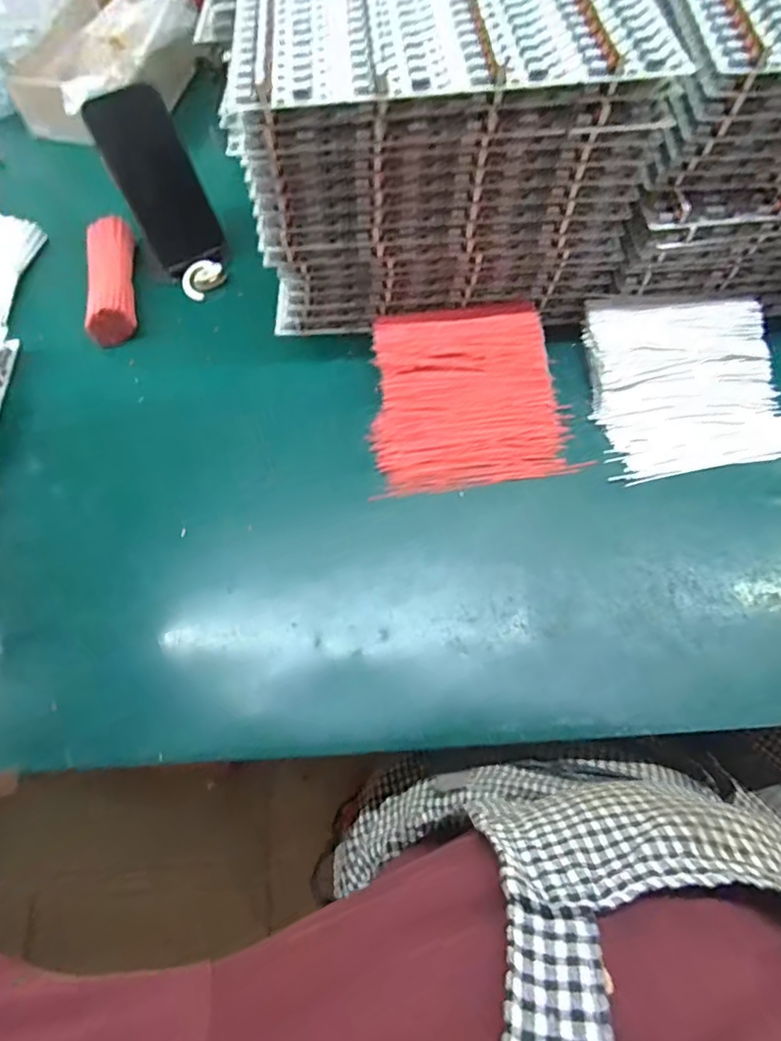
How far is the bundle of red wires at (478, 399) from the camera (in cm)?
47.8
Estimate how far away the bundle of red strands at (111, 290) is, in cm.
55.9
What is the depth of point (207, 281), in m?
0.565
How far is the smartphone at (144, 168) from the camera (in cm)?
53.7
